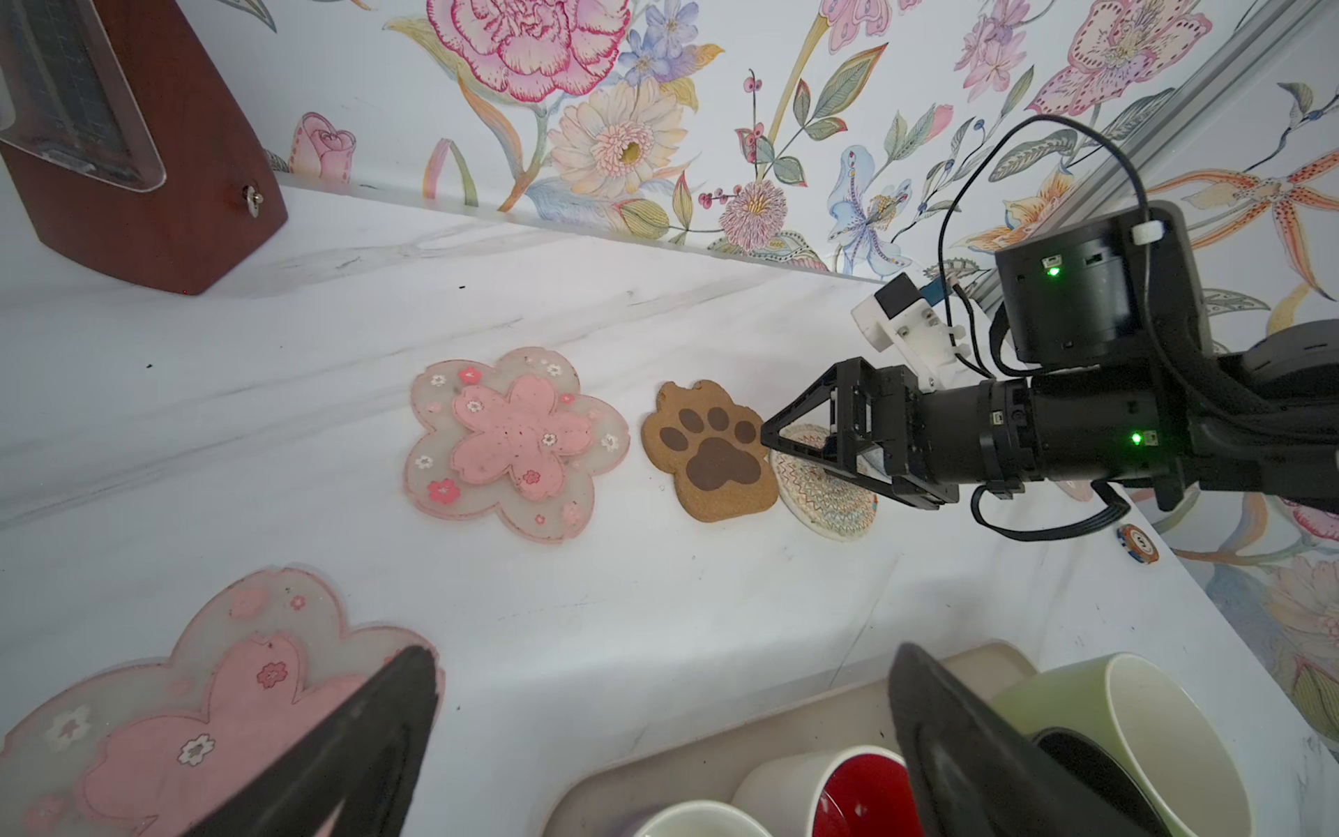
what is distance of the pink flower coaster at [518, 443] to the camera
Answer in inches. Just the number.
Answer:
13.0
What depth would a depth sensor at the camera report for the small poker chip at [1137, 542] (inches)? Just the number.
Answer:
20.0
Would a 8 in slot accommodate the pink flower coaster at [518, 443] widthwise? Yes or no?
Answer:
Yes.
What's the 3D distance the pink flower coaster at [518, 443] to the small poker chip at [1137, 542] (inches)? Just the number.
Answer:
25.6
